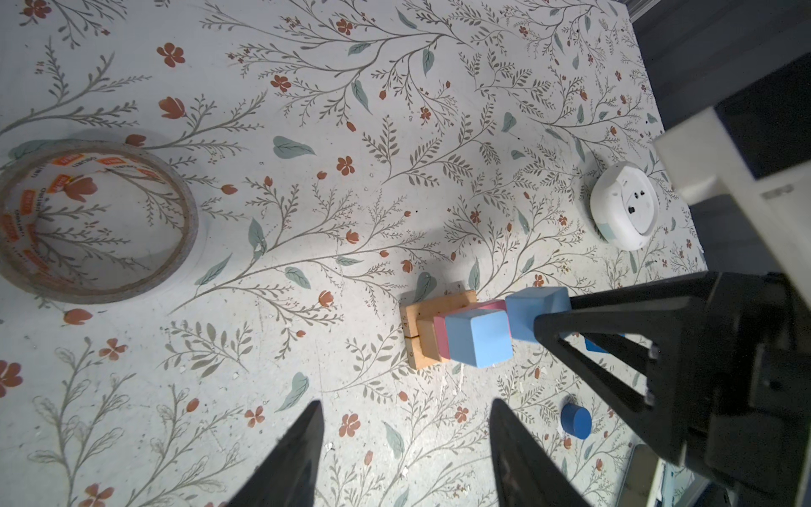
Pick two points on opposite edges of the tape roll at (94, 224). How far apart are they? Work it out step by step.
True size ≈ 8.9 cm
Edges: (99, 141), (99, 303)
Apparent size = 303 - 141 = 162 px
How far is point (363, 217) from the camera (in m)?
0.25
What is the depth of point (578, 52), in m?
0.44
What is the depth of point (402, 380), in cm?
24.6
